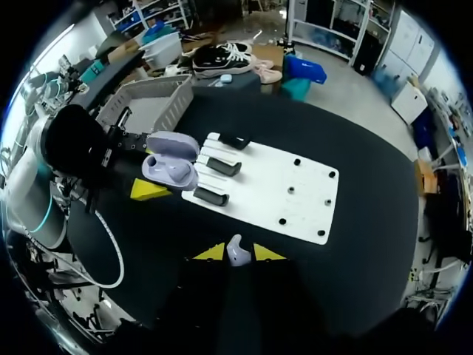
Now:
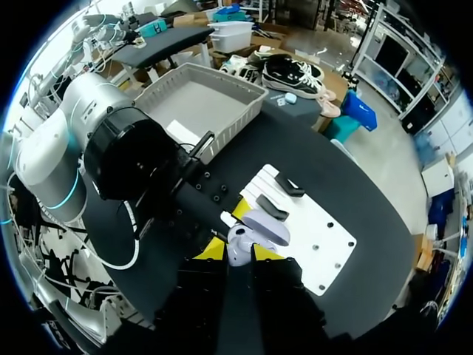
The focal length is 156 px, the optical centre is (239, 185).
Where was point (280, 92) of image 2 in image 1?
[215, 78]
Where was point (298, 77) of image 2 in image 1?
[226, 57]
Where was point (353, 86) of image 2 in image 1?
[291, 50]
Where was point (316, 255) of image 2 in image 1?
[296, 198]
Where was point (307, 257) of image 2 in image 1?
[286, 203]
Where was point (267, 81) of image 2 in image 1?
[200, 73]
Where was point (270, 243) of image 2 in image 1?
[183, 162]
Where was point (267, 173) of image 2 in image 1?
[212, 140]
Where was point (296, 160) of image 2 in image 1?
[238, 119]
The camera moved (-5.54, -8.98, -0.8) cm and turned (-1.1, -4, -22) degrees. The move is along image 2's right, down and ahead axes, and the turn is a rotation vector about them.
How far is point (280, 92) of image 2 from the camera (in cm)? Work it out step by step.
Same point in image 1: (215, 78)
Lens distortion: too large to triangulate
Depth ≈ 59.0 cm
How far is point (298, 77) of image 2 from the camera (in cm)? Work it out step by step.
Same point in image 1: (226, 57)
Lens distortion: too large to triangulate
Depth ≈ 50.8 cm
